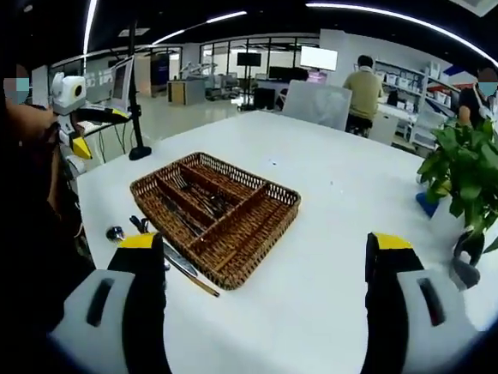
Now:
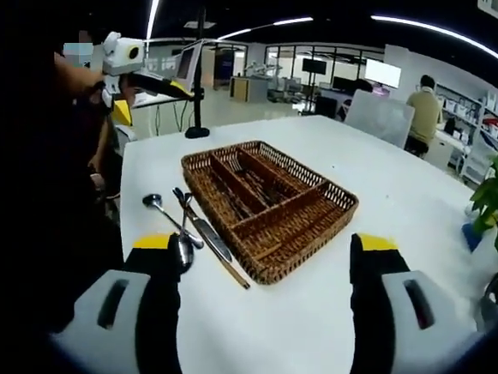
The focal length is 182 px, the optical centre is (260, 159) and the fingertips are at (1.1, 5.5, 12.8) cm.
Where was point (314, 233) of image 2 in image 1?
[264, 234]
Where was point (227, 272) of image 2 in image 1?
[196, 285]
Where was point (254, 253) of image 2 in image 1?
[214, 264]
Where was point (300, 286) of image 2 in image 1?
[260, 286]
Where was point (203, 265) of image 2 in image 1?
[175, 284]
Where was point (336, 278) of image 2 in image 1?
[291, 272]
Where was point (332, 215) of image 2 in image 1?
[278, 213]
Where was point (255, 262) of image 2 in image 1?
[216, 274]
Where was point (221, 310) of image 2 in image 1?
[202, 319]
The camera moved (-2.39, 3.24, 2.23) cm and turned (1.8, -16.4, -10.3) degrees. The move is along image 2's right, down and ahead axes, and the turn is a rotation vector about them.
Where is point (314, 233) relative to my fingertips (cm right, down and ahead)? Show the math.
Same point in image 1: (264, 234)
Lens distortion: too large to triangulate
Estimated depth ≈ 30.9 cm
Right of the camera ≈ 10.0 cm
Down from the camera ≈ 13.9 cm
From the fingertips = (right, down, depth) - fingertips = (10.0, 13.9, 30.9) - (1.1, 5.5, 12.8) = (8.9, 8.4, 18.1) cm
Between the fingers? no
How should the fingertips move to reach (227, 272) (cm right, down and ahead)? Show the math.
Same point in image 1: (196, 285)
Lens distortion: too large to triangulate
Estimated depth ≈ 23.0 cm
Right of the camera ≈ -4.9 cm
Down from the camera ≈ 16.9 cm
From the fingertips = (right, down, depth) - fingertips = (-4.9, 16.9, 23.0) - (1.1, 5.5, 12.8) = (-6.0, 11.4, 10.2) cm
Between the fingers? no
